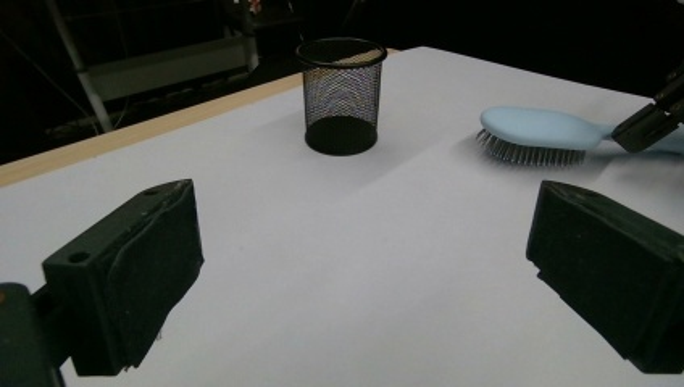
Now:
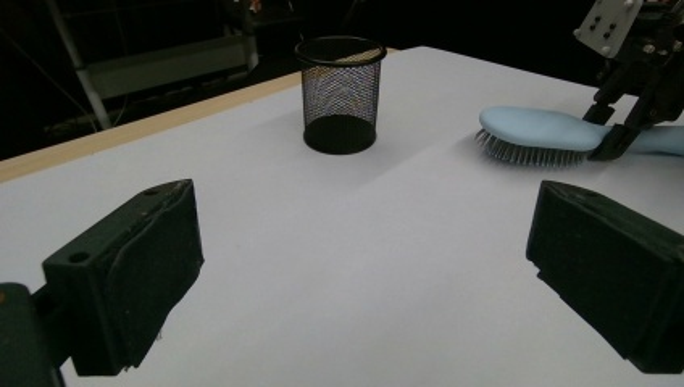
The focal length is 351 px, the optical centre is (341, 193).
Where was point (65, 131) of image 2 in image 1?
[66, 133]
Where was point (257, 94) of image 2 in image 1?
[258, 95]
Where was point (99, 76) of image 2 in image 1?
[100, 78]
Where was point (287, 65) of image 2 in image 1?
[288, 66]
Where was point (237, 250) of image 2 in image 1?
[240, 252]
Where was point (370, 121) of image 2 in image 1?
[371, 122]
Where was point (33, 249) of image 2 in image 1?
[34, 250]
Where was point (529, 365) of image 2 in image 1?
[532, 365]
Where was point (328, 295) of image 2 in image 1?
[330, 296]
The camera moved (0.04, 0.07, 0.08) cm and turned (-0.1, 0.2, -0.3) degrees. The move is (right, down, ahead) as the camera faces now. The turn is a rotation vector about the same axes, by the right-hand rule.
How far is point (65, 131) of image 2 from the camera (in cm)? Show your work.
In image 1: (66, 133)
Lens distortion: small
Corrected for the turn = (66, 133) rotated by (0.1, -0.2, 0.3) degrees = (64, 131)
Shift in x = 64 - 65 = -1 px, too small to triangulate
Depth ~ 170.3 cm
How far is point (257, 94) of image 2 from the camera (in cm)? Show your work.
In image 1: (258, 95)
Lens distortion: small
Corrected for the turn = (258, 95) rotated by (0.1, -0.2, 0.3) degrees = (257, 94)
Shift in x = 257 - 257 = 0 px, too small to triangulate
Depth ~ 55.8 cm
